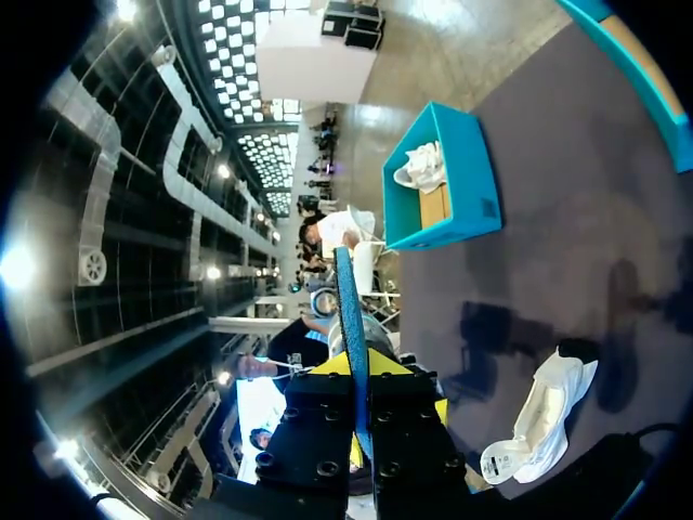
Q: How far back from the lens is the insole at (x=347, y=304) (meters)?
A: about 0.108 meters
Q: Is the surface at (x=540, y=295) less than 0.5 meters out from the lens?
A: yes
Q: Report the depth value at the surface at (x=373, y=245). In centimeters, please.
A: about 189.6 centimeters
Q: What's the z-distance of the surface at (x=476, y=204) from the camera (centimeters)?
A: about 39.8 centimeters
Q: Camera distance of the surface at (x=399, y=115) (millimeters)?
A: about 2698 millimeters
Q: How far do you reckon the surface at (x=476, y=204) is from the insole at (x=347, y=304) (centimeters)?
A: about 39.9 centimeters
